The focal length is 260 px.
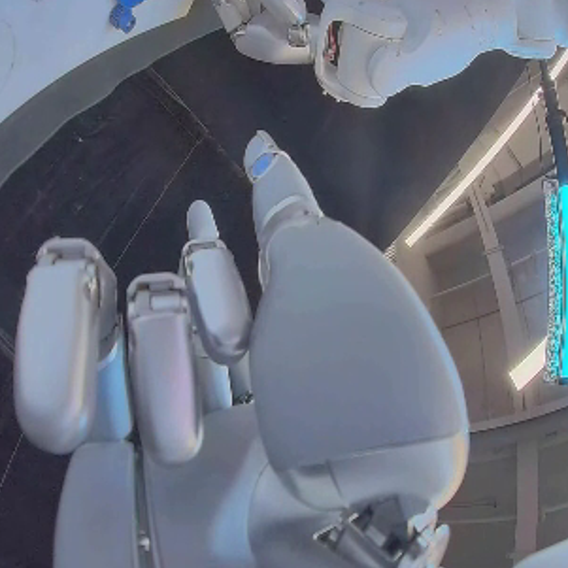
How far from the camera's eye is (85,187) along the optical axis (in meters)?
0.574

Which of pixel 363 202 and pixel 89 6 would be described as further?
pixel 363 202

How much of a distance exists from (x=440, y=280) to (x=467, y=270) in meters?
0.330

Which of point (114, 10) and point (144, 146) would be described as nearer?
point (114, 10)

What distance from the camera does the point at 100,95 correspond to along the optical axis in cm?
23.8

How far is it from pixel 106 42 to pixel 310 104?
32.75 inches

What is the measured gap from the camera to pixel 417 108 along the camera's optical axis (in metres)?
0.942

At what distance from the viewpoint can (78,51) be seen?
5.74 inches

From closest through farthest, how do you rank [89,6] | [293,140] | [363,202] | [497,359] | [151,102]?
[89,6] < [151,102] < [293,140] < [363,202] < [497,359]

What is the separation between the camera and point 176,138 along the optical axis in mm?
714

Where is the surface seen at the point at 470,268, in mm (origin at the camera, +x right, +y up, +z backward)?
(2142, 89, -2473)

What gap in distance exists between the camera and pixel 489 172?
2451 millimetres

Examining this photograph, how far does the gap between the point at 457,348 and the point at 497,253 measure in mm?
938

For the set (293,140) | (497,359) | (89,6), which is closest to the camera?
(89,6)

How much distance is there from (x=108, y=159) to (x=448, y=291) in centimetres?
325.3

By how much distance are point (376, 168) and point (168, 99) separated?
925 mm

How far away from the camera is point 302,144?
96.7 cm

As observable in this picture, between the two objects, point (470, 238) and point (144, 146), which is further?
point (470, 238)

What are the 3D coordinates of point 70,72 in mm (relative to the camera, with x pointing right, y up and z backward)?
(-208, 159, -156)

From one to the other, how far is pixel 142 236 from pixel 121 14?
657 millimetres

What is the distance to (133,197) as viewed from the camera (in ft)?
2.235

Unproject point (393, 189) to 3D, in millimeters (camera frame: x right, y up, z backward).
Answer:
(568, 379, -1205)

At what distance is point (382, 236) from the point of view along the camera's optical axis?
4.583 ft
